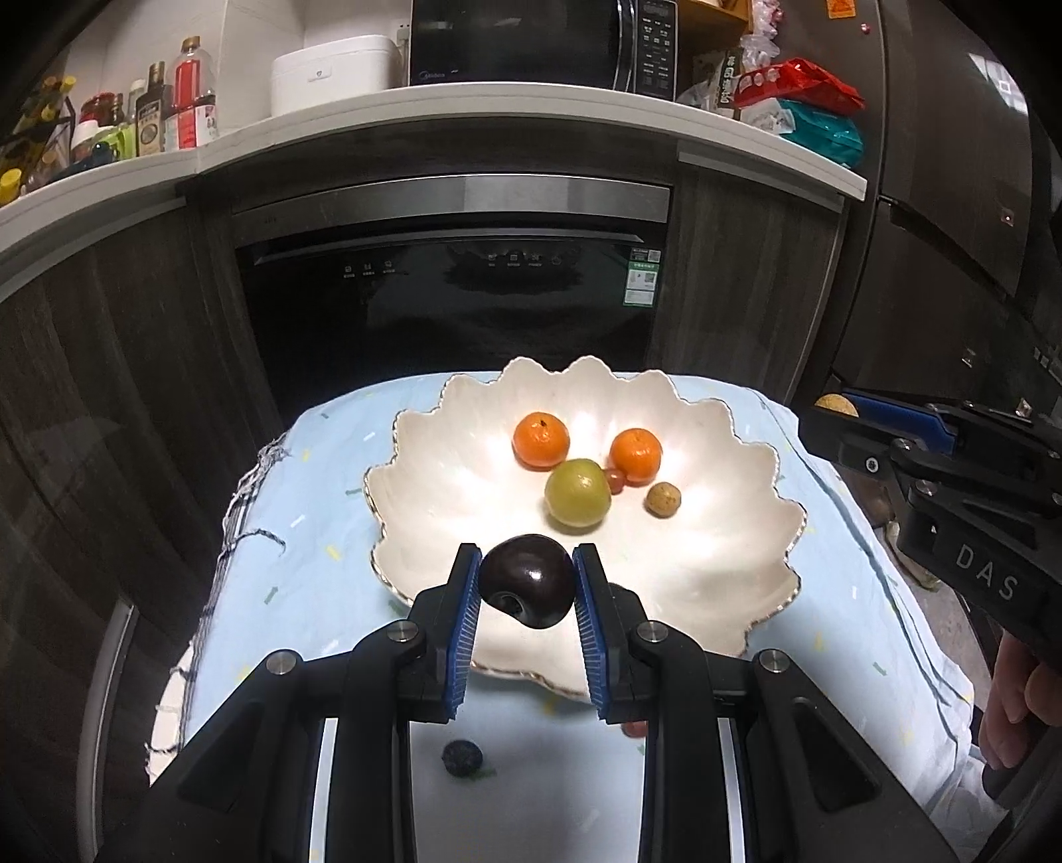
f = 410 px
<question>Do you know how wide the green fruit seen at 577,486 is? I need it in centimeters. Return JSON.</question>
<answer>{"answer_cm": 4.3}</answer>
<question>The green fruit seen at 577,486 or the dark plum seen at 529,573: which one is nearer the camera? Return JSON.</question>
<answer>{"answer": "dark plum"}</answer>
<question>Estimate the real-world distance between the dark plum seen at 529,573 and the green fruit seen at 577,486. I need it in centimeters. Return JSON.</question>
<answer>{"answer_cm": 16.6}</answer>
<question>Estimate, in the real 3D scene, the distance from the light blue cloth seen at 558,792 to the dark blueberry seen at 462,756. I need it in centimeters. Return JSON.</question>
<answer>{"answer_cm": 5.4}</answer>
